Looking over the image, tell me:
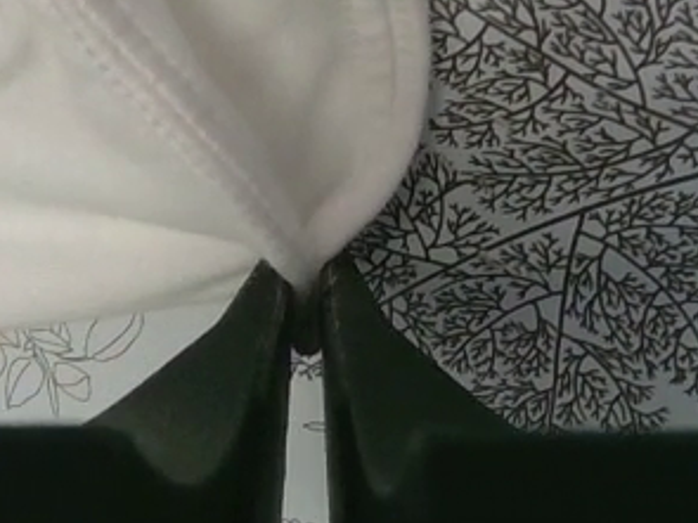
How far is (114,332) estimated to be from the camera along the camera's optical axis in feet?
0.597

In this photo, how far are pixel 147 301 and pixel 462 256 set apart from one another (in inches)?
2.34

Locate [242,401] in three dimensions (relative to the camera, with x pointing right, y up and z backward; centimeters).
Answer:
(-1.0, -1.3, -8.9)

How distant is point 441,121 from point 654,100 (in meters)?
0.030

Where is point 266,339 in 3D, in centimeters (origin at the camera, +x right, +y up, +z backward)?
(-1.0, -0.9, -10.8)

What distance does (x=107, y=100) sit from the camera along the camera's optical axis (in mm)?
145

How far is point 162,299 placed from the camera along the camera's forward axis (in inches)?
6.69

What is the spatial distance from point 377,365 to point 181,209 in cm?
6.6

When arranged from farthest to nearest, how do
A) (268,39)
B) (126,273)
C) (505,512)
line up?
(126,273) > (268,39) > (505,512)

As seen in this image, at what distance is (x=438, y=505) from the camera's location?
0.044 metres

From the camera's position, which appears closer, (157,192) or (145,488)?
(145,488)

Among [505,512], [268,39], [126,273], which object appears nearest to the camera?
[505,512]

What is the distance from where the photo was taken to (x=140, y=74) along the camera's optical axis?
0.141 m

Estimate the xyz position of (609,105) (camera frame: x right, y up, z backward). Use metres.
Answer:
(0.036, 0.022, -0.130)

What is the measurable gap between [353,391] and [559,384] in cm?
7.3

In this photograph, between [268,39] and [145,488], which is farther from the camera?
[268,39]

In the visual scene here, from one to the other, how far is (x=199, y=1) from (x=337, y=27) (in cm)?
2.2

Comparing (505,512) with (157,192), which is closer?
(505,512)

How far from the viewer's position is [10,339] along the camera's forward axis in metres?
0.193

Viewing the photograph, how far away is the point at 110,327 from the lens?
0.596 ft

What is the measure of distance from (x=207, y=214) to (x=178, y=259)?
0.013 meters

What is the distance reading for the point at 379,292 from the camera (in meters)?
0.158

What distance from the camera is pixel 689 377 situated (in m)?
0.148
